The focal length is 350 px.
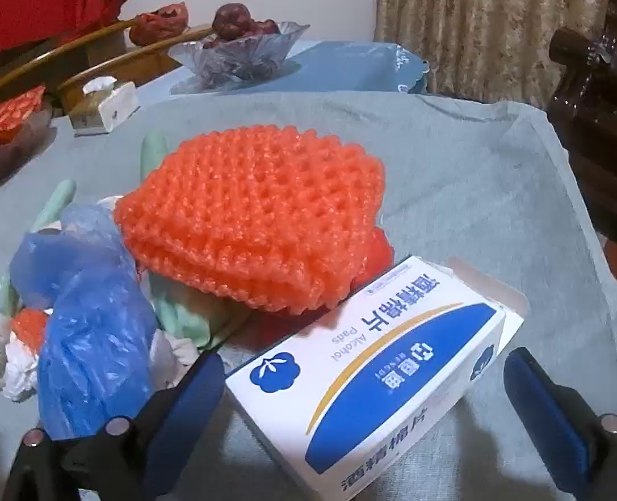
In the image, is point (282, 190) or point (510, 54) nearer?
point (282, 190)

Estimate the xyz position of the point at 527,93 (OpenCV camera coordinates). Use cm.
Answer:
(121.3, -91.7, 156.2)

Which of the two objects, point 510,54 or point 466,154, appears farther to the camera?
point 510,54

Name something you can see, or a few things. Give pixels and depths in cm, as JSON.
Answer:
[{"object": "alcohol pad box", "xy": [376, 371], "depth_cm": 11.3}]

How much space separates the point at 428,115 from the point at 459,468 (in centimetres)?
32.5

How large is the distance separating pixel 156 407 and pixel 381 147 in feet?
0.904

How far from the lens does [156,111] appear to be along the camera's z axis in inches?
18.98

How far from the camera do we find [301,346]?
12.3 centimetres

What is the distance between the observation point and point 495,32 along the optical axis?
1500 millimetres

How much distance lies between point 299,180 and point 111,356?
92 millimetres

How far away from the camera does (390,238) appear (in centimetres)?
21.2

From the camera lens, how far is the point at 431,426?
12.0cm

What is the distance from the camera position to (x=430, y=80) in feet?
6.561

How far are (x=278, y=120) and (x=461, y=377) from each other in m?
0.320

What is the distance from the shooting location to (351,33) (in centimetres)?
203.5

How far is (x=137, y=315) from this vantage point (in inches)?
4.69

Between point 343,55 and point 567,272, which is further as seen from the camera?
point 343,55

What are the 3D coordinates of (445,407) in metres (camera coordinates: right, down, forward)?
(0.052, 0.063, 0.121)
